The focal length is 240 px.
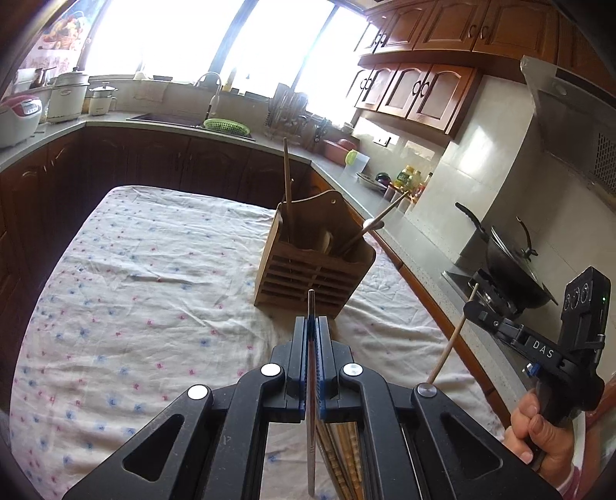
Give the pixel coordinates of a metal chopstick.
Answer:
(311, 307)

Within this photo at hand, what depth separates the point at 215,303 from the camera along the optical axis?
1.147 ft

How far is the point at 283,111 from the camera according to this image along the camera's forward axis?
137.8 cm

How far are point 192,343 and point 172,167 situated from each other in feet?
3.891

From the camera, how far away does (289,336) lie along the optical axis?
1.176ft

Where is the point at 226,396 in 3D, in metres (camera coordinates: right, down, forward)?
(-0.028, 0.045, 0.068)

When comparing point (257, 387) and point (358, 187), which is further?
point (358, 187)

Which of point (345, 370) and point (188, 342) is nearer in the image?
point (345, 370)

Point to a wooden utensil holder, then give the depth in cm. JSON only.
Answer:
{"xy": [314, 264], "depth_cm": 35.0}

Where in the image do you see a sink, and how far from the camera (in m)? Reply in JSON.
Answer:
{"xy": [169, 117], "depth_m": 1.077}

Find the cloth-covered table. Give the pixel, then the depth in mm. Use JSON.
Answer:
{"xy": [134, 269], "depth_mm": 317}

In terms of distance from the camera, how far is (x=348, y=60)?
4.572 feet

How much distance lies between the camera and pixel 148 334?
0.253 metres

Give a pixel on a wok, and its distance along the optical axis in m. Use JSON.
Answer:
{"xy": [508, 262], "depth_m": 0.577}

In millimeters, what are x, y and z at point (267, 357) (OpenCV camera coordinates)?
(-60, 133, 313)

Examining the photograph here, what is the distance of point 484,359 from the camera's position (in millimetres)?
363

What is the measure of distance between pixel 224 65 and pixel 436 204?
5.140 feet

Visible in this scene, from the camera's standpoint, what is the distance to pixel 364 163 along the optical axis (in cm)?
153.6

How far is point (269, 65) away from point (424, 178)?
1.308 m

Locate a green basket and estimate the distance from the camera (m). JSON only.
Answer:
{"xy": [225, 125], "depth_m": 1.105}

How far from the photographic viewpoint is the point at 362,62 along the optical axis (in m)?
1.336

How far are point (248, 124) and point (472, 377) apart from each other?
1725 millimetres

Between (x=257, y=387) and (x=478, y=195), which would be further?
(x=478, y=195)
